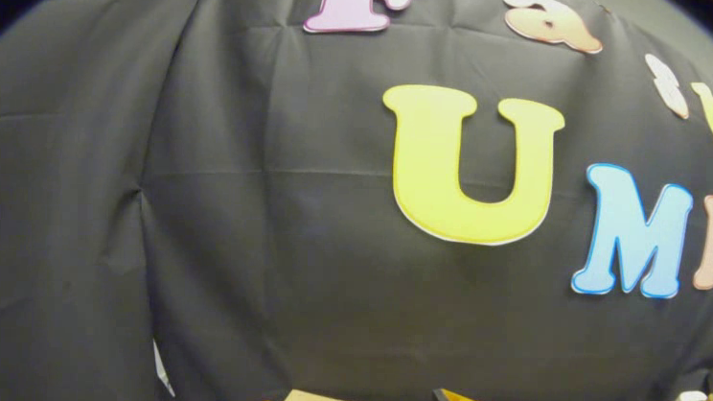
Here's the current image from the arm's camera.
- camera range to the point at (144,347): 520 mm
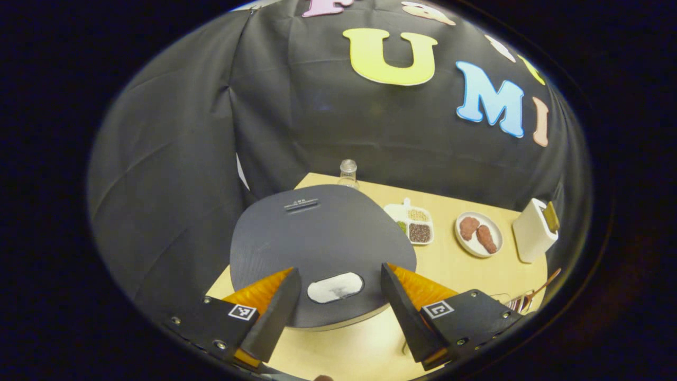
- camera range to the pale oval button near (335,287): 155 mm
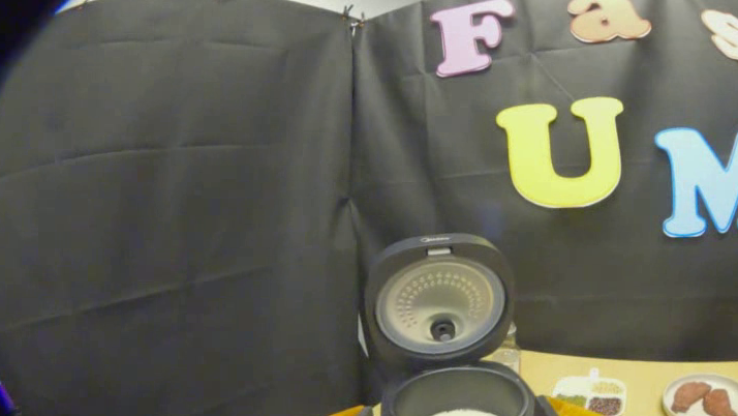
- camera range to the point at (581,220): 718 mm
